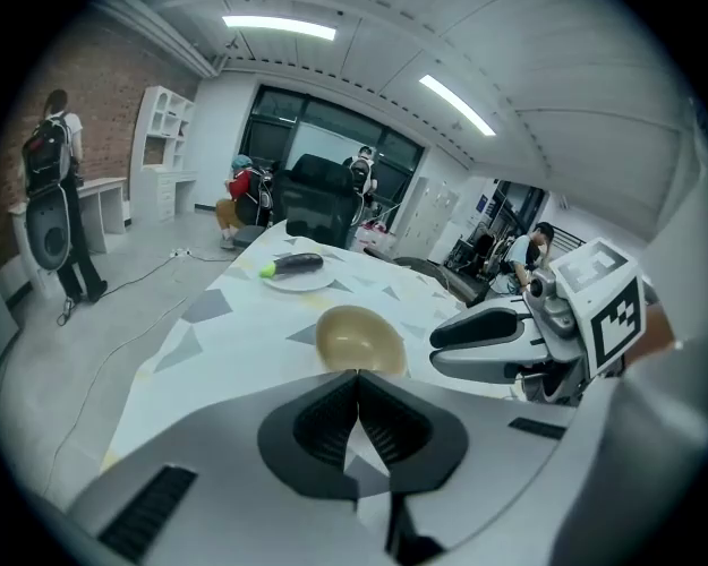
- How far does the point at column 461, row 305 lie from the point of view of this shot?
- 22.6 inches
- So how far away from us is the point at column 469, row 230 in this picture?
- 156.6 inches
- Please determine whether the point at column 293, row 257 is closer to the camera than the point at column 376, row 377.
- nope
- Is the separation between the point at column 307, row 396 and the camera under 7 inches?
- yep
